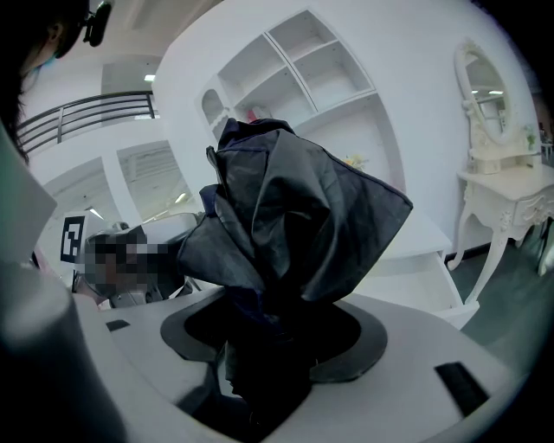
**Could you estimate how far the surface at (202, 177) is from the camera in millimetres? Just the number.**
1389

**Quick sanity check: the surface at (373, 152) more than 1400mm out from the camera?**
nope

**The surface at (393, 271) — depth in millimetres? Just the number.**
356

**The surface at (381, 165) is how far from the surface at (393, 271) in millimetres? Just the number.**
620

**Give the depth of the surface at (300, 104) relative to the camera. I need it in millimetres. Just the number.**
656

